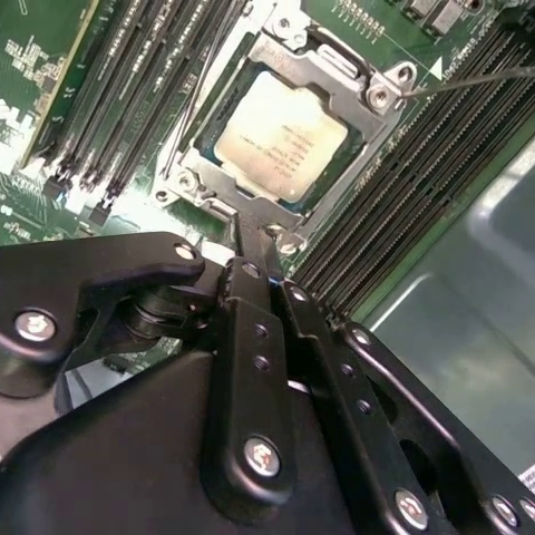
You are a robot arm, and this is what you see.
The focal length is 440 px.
The physical width of the small flat square cpu comes out to 4.4 cm.
The distance between the lens and the small flat square cpu is 17.7 cm.
